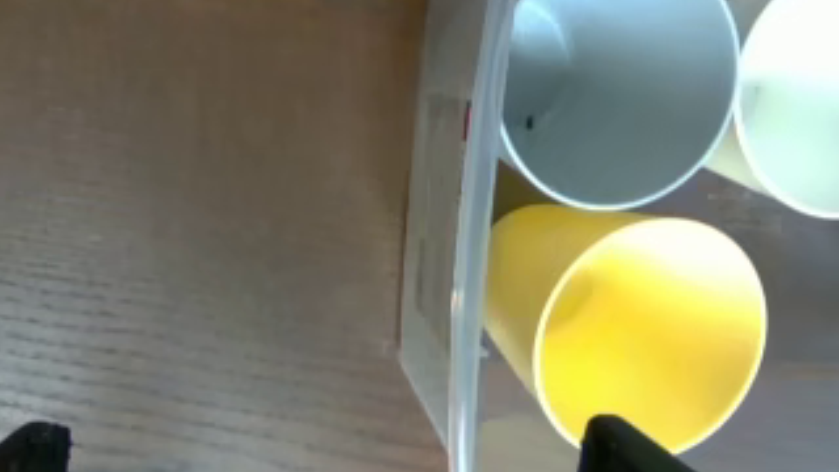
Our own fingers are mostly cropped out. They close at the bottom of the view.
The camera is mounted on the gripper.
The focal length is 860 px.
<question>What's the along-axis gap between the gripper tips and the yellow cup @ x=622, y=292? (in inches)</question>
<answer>7.2 inches.</answer>
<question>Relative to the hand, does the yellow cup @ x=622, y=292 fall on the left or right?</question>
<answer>Right.</answer>
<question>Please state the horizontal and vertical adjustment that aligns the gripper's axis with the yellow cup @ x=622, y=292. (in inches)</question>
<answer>Right by 4.5 inches / down by 4.1 inches.</answer>
